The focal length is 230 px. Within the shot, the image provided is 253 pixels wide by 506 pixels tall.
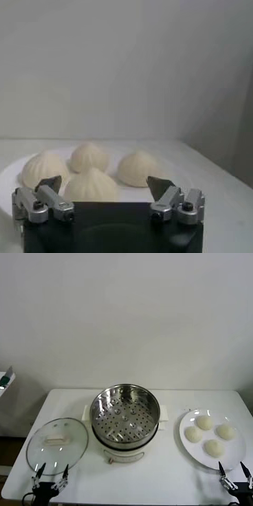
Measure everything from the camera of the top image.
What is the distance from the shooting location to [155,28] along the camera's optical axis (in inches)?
25.93

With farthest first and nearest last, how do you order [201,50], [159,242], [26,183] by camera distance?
[201,50]
[26,183]
[159,242]

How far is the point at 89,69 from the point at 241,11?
1.490 feet

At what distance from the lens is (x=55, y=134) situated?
2.234 ft

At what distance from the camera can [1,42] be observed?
602 millimetres

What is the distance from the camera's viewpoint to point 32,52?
62.0 centimetres

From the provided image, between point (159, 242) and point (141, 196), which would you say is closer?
point (159, 242)

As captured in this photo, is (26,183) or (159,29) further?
(159,29)

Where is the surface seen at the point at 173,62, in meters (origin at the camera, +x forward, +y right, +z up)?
(0.690, 0.131, 0.185)

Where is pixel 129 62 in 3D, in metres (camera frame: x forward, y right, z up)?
(0.669, 0.006, 0.184)

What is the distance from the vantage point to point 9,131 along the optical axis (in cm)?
65.9

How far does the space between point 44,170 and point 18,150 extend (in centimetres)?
23.8

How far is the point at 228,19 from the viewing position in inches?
27.09

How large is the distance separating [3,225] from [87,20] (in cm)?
55.3

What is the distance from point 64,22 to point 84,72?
0.144 metres

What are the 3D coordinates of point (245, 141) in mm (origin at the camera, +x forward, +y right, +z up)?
(791, 379, -48)

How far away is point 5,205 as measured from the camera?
0.270 m

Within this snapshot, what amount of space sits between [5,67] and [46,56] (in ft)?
0.404

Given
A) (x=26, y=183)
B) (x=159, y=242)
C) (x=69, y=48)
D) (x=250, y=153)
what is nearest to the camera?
(x=159, y=242)

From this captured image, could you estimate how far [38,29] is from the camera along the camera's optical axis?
60.9 centimetres

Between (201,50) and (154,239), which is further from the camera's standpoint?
(201,50)

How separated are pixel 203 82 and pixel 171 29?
0.597ft

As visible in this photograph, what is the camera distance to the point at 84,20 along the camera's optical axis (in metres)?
0.623
